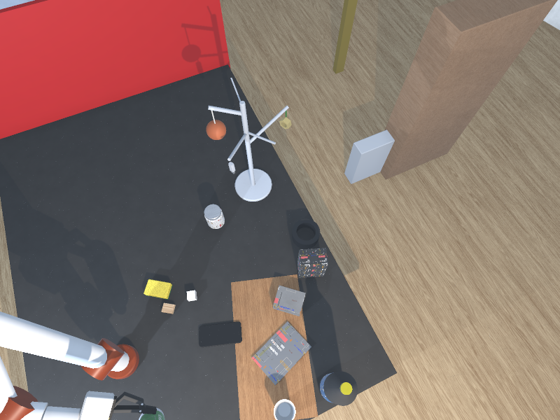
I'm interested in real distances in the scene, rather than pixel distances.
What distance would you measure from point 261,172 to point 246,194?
0.409ft

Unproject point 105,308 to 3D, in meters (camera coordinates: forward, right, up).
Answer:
(1.353, -0.650, -0.366)

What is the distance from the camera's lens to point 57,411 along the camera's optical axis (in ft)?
2.597

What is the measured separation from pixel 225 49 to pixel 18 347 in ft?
4.982

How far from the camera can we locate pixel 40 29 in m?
1.372

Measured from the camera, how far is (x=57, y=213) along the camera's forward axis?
4.993 feet

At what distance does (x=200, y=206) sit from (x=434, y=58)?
1198 mm

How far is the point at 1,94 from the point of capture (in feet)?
4.978

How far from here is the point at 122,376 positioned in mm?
1223

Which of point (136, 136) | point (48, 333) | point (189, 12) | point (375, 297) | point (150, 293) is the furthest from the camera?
point (375, 297)

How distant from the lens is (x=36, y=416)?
763 mm

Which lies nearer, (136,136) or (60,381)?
(60,381)

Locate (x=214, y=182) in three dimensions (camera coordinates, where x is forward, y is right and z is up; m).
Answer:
(1.586, -0.285, 0.121)

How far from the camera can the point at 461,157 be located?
2.490m

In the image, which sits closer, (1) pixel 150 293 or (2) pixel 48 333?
(2) pixel 48 333

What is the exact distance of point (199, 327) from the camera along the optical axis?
4.312 feet

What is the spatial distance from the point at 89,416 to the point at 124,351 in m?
0.465

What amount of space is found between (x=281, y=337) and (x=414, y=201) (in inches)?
56.85

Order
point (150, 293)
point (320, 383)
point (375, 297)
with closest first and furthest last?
point (320, 383)
point (150, 293)
point (375, 297)

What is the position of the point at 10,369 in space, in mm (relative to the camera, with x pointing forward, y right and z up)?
(1919, -1420, -844)

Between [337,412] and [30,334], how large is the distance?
1.513 metres

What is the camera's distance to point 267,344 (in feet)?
4.225
